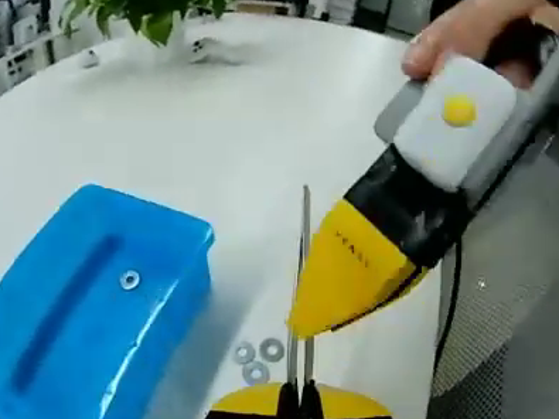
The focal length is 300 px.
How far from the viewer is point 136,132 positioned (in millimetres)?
358

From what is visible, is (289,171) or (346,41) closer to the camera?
(289,171)

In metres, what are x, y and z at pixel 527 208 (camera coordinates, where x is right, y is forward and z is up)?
(0.223, 0.203, 0.007)

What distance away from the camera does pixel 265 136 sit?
14.26 inches

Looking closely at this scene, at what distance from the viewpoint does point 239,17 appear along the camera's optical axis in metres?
1.26

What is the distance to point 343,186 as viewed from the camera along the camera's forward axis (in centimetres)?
30.3

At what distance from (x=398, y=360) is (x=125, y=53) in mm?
943

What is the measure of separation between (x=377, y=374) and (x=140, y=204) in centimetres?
19.3

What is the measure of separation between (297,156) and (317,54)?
1.795 ft

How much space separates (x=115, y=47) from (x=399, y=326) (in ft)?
3.57

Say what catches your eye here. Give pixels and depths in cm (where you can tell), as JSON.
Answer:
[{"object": "table", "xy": [259, 112], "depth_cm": 41.4}, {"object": "tweezers", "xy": [303, 239]}, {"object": "container", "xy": [45, 339]}]

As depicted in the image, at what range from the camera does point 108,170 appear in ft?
0.97

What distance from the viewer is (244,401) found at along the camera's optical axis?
0.09m

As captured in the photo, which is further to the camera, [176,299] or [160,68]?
[160,68]

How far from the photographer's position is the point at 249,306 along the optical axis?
0.20m

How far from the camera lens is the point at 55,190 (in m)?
0.27

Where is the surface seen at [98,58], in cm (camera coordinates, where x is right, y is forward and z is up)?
(-50.6, 64.1, 42.9)

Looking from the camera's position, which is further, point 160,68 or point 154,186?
point 160,68
